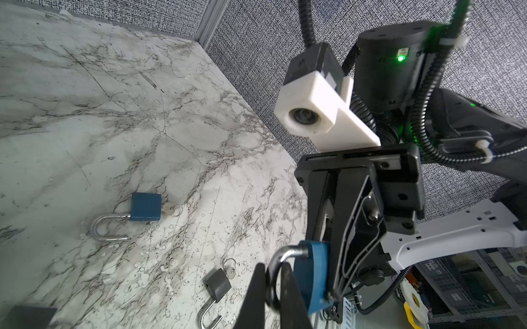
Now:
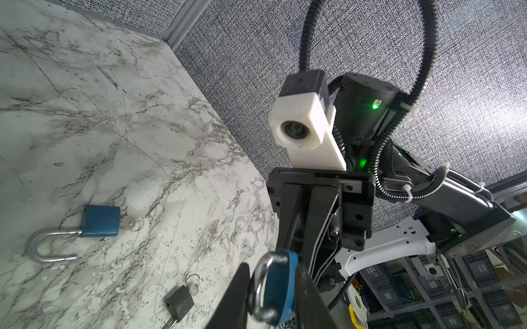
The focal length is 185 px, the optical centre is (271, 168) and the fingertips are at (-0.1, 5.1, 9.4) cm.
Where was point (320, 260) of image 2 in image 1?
[356, 248]
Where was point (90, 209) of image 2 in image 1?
[136, 196]
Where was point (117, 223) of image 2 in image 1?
[159, 209]
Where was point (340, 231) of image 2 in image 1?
[381, 215]
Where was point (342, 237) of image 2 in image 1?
[385, 221]
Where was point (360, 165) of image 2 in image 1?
[408, 129]
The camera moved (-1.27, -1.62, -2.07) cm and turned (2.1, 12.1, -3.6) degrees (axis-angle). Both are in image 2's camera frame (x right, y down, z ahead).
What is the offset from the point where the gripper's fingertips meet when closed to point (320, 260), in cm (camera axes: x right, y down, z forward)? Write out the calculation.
Same point in image 1: (356, 248)
Lens distortion: small, but non-square pixels can throw off triangulation
Depth: about 15.1 cm
Right of the camera: about 4.0 cm
Down from the camera: about 7.0 cm
From the fingertips = (right, down, depth) - fingertips = (4.0, 7.0, 15.1) - (-0.1, 5.1, 9.4) = (4.1, 1.9, 5.7) cm
Is that point where the fingertips would close? no
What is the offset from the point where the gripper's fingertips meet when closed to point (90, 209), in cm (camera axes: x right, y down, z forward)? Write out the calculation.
Same point in image 1: (136, 196)
Lens distortion: small
Corrected for the turn = (136, 196) rotated by (-2.1, -12.1, 3.6) degrees = (60, 198)
Disparity in x = 60 - 90 = -30 px
Pixels from centre = 60 - 271 = -211 px
Depth = (focal length * move right - pixels from centre * move ahead) / disparity = (185 * (-1.27) - (-211) * (-2.07)) / (-30) = (-234.95 - 436.77) / (-30) = -671.72 / (-30) = 22.4 cm
Right of the camera: about -22.1 cm
Down from the camera: about 4.6 cm
From the fingertips = (right, down, depth) - fingertips = (-22.1, 4.6, 22.4) - (-0.1, 5.1, 9.4) = (-22.0, -0.5, 13.0) cm
Is that point where the fingertips would close? no
